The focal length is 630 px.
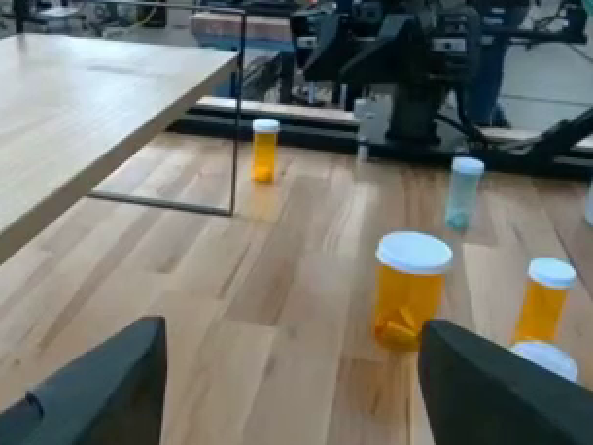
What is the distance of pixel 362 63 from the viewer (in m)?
0.545

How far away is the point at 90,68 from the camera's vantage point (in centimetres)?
43.3

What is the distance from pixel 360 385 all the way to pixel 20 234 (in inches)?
8.98

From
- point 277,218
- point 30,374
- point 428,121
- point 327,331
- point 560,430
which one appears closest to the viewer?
point 560,430

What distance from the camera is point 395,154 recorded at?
0.740 metres

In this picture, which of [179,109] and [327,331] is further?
[327,331]

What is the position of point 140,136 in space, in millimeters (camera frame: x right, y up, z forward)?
(-81, 44, 320)

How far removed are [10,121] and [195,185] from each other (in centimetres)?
32.8

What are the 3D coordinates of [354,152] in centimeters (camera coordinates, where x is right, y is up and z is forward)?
(6.7, 8.3, 76.3)

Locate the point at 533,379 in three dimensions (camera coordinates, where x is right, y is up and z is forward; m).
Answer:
(0.030, -0.020, 0.083)

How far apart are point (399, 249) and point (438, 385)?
0.301 meters

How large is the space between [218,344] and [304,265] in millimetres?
129

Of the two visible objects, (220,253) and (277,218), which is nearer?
(220,253)

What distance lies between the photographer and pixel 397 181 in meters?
0.693

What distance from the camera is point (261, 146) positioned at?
649mm

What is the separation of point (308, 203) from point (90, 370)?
0.541 metres

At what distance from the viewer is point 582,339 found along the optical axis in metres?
0.444

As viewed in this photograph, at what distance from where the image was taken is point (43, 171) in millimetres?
256

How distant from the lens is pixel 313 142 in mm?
766

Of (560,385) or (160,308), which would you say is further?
(160,308)

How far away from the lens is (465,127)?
75.3 cm

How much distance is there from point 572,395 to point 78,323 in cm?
37.3

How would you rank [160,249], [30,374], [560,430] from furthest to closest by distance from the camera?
[160,249] → [30,374] → [560,430]
